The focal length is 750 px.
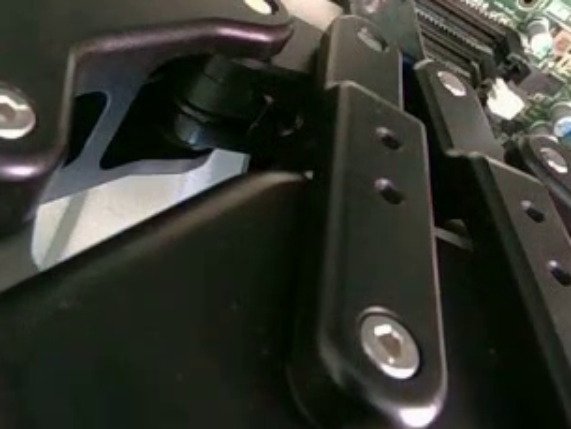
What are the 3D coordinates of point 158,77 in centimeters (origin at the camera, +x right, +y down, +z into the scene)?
(-2.0, -2.1, 11.4)

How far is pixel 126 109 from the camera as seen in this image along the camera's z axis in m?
0.103

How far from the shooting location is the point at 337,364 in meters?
0.067

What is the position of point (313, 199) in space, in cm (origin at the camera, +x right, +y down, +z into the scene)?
(0.3, -0.2, 9.0)

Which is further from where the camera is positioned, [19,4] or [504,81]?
[504,81]

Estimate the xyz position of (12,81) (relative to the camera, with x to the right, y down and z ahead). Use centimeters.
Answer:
(-2.9, -1.4, 7.8)

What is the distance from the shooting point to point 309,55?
0.126 meters

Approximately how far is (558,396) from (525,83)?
143 mm

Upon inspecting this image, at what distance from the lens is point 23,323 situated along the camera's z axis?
2.50 inches

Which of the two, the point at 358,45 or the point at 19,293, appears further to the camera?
the point at 358,45

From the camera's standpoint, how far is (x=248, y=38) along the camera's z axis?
111 millimetres

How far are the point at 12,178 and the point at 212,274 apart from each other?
0.022m

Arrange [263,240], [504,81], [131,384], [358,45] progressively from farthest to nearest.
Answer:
[504,81] > [358,45] > [263,240] > [131,384]

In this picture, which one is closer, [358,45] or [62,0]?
[62,0]

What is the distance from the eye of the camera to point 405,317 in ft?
0.246

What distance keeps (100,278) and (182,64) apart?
0.051 meters

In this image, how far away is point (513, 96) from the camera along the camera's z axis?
0.685 feet

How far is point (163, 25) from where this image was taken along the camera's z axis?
0.327ft

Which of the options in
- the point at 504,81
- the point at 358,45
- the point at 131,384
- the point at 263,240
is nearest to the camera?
the point at 131,384

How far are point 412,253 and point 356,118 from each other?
2.5 cm

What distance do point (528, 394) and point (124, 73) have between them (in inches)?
2.46

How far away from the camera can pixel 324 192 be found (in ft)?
0.289

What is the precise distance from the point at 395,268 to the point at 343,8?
83mm
